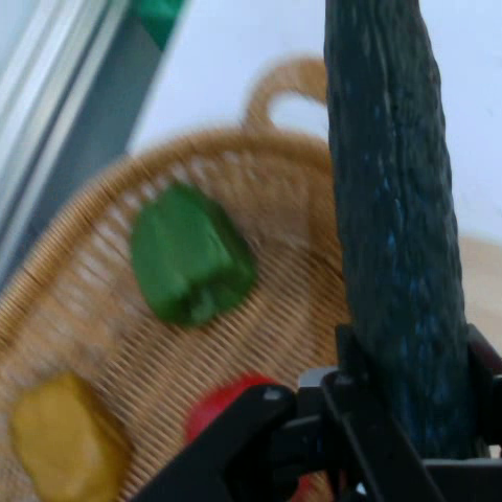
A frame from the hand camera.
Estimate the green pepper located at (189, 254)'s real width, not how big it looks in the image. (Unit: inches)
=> approx. 2.9 in
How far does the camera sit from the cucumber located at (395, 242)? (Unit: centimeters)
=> approx. 14.4 cm
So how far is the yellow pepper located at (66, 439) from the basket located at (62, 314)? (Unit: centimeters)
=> approx. 8.8 cm
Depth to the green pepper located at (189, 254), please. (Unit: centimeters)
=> approx. 38.3 cm
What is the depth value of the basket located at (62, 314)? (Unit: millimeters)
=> approx. 430 mm
